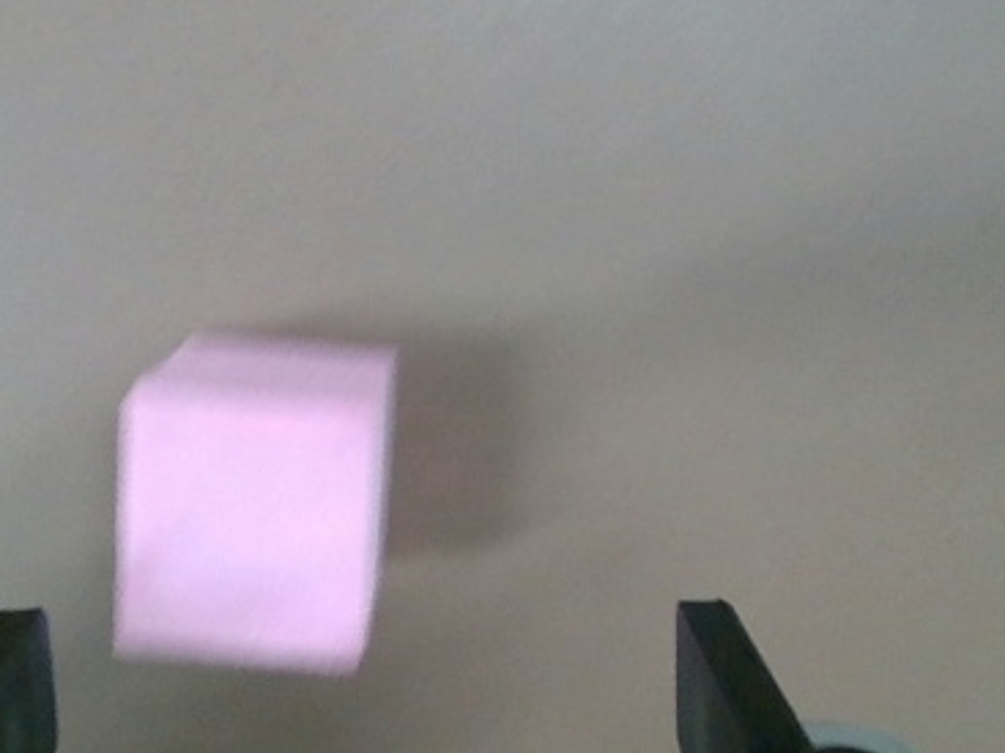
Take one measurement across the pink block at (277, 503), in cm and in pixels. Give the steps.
Actual size ≈ 6.2 cm
Edge pixels: (118, 490), (382, 512)
Apparent size = √((382 - 118)² + (512 - 490)²) = 265 px
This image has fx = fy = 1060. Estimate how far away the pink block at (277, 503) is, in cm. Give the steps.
Depth = focal length · actual size / apparent size = 1060 · 6.2 / 265 = 24.8 cm
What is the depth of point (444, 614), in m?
0.310
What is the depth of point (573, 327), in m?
0.301
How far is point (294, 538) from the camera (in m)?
0.244
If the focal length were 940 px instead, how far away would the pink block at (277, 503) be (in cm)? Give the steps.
Depth = focal length · actual size / apparent size = 940 · 6.2 / 265 = 22.0 cm
